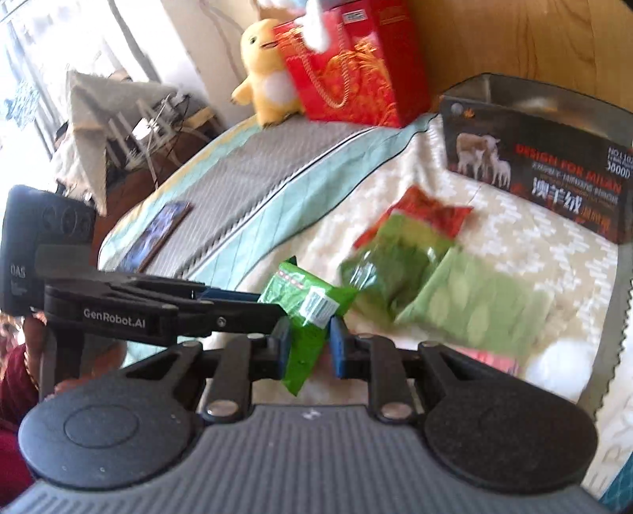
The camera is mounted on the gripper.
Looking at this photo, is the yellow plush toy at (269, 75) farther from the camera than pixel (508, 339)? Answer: yes
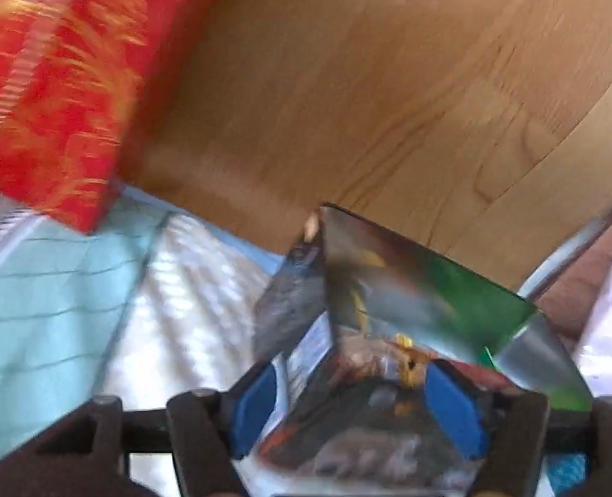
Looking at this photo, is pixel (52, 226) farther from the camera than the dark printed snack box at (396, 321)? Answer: yes
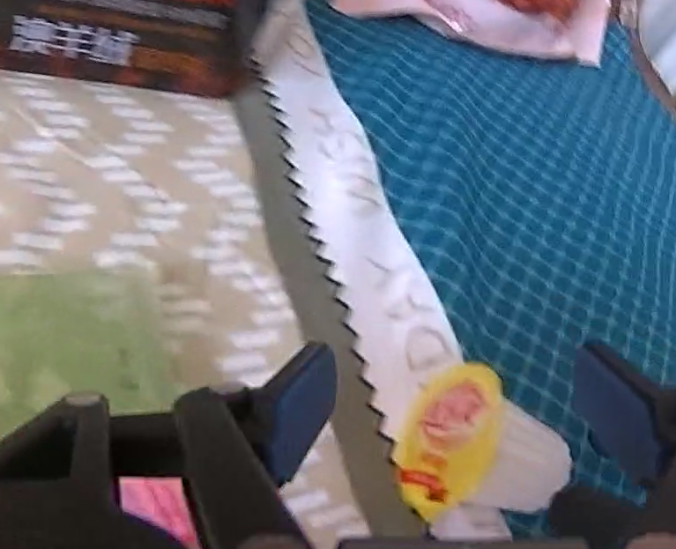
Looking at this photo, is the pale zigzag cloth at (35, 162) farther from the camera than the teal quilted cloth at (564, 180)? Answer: no
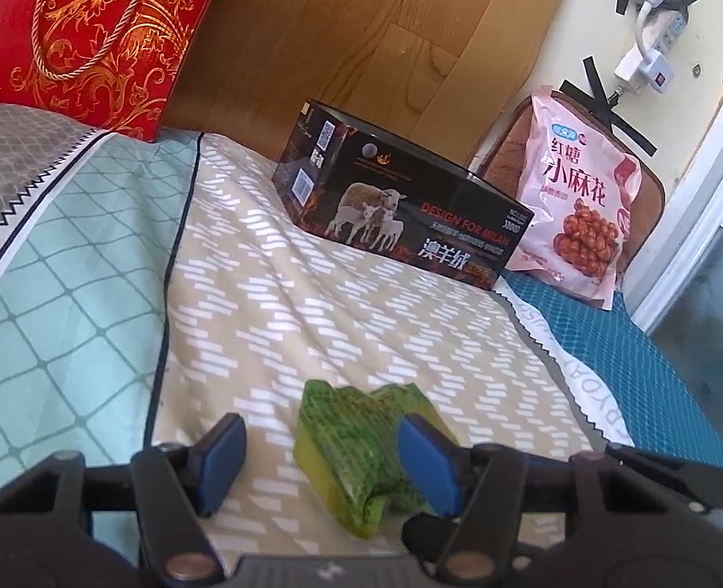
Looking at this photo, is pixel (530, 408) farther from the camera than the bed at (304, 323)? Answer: yes
